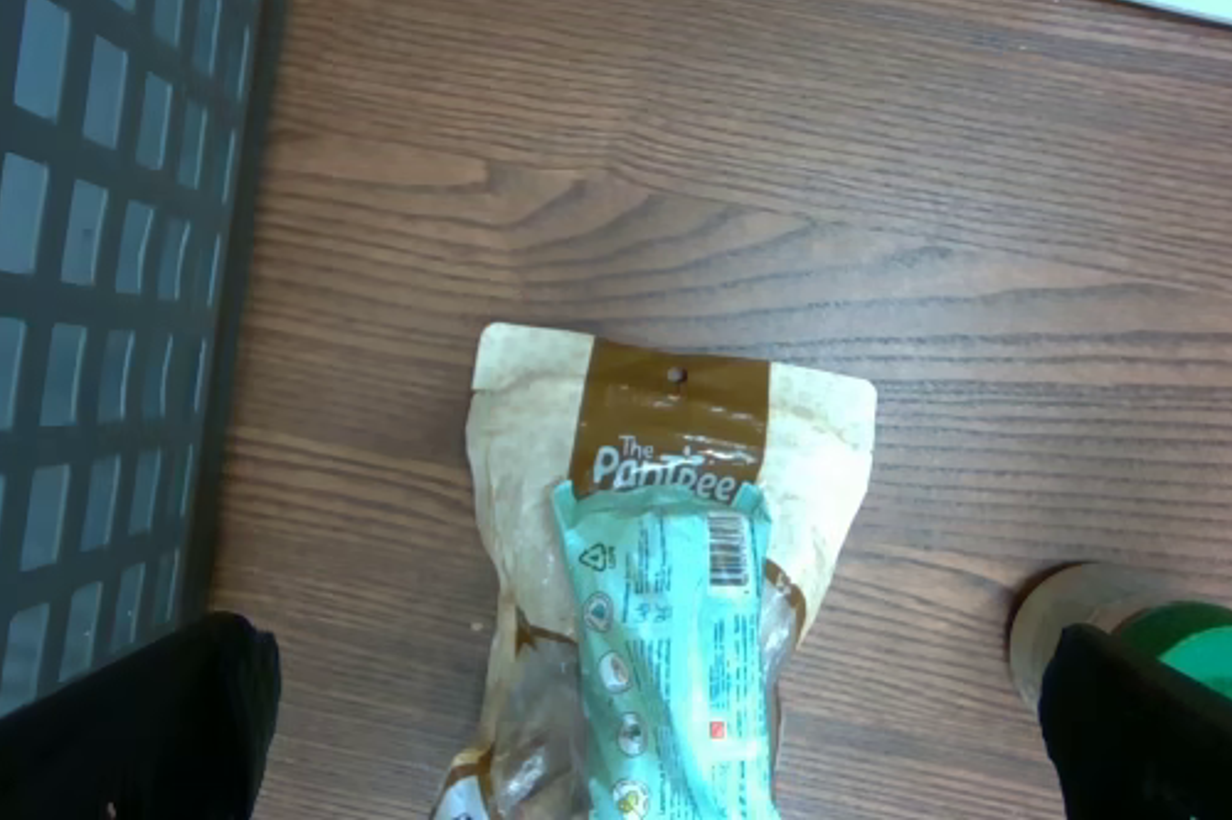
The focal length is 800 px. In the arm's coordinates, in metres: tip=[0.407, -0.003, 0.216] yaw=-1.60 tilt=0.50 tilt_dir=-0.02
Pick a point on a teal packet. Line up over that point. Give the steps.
Teal packet: at (666, 550)
Going straight down, the gripper lands at: (651, 497)
Error right in the picture ≈ 0.005 m
Error up in the picture ≈ -0.016 m
Picture right, in the arm's axes = (cos(yaw), sin(yaw)) = (cos(-1.60), sin(-1.60)) = (-0.029, -1.000)
Picture up, in the arm's axes = (-sin(yaw), cos(yaw)) = (1.000, -0.029)
Move = error right * picture right + error up * picture up = 0.005 * (-0.029, -1.000) + (-0.016) * (1.000, -0.029) = (-0.016, -0.005) m
Goal = tip + move = (0.407, -0.003) + (-0.016, -0.005) = (0.391, -0.008) m
Length of the move = sqrt((-0.016)^2 + (-0.005)^2) = 0.017 m
Lined up before the move (within 0.02 m)? 0.017 < 0.02, so yes
